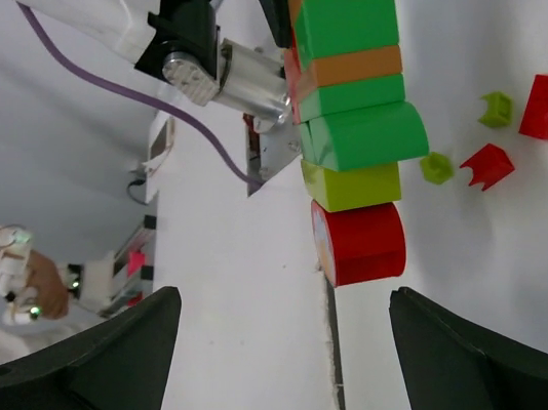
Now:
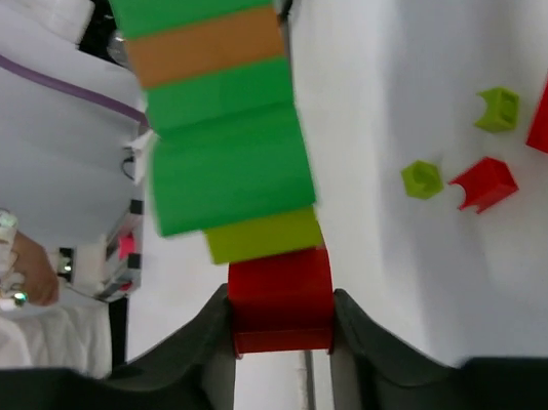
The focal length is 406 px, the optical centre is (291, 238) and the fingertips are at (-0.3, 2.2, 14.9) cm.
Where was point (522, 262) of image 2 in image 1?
[521, 226]
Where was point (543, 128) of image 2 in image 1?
[531, 119]
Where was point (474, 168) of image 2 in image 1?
[480, 152]
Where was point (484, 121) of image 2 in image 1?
[486, 116]
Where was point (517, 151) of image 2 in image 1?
[512, 140]
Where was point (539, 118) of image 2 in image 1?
[528, 112]
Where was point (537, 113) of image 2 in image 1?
[526, 108]
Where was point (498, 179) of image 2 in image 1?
[499, 159]
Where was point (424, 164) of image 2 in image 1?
[438, 155]
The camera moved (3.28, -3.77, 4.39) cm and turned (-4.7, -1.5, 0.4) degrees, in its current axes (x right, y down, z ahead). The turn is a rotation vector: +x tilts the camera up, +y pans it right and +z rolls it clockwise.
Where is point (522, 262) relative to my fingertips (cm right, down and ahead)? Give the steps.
Same point in image 1: (521, 226)
Lens distortion: small
Without the rotation = (521, 226) rotated by (4.7, 1.5, -0.4) degrees = (536, 190)
Parallax in y = 190 - 262 = -72 px
Pixels from centre = 190 - 238 = -48 px
Depth = (focal length * move down - pixels from centre * move ahead) / parallax = (406 * (-3.77) - (-48) * 4.39) / (-72) = (-1530.62 - (-210.72)) / (-72) = -1319.9 / (-72) = 18.3 cm
Right of the camera: about 10.6 cm
Down from the camera: about 1.1 cm
From the fingertips = (right, down, depth) - fingertips = (10.6, 1.1, 18.3) - (-0.3, 2.2, 14.9) = (10.9, -1.1, 3.4) cm
Between the fingers? no
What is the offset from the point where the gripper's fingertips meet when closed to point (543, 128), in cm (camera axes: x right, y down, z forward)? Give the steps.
Same point in image 1: (531, 119)
Lens distortion: small
Without the rotation = (531, 119) rotated by (4.7, 1.5, -0.4) degrees = (552, 78)
Parallax in y = 78 - 128 = -50 px
Pixels from centre = 78 - 238 = -160 px
Depth = (focal length * move down - pixels from centre * move ahead) / parallax = (406 * (-3.77) - (-160) * 4.39) / (-50) = (-1530.62 - (-702.4)) / (-50) = -828.22 / (-50) = 16.6 cm
Right of the camera: about 10.5 cm
Down from the camera: about -4.6 cm
From the fingertips = (right, down, depth) - fingertips = (10.5, -4.6, 16.6) - (-0.3, 2.2, 14.9) = (10.8, -6.8, 1.7) cm
Between the fingers? no
